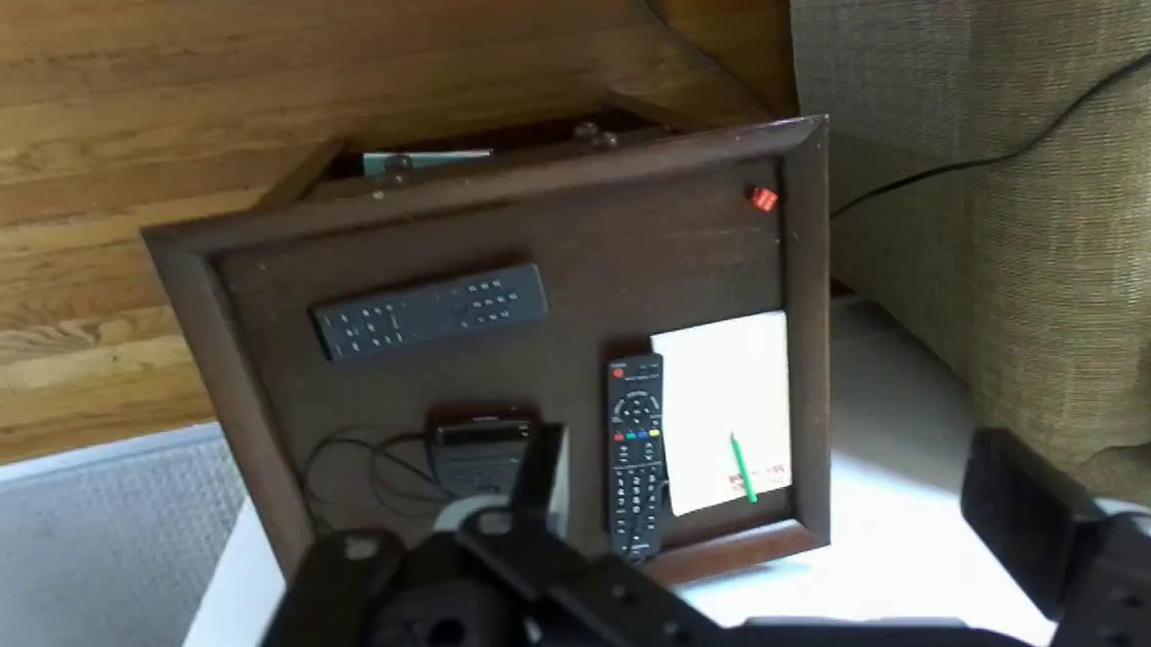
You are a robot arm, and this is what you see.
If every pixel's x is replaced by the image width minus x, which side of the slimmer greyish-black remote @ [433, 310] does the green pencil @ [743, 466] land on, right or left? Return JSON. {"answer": "left"}
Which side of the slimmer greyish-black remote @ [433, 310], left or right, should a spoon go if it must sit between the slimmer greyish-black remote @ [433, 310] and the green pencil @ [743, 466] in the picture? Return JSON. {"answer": "right"}
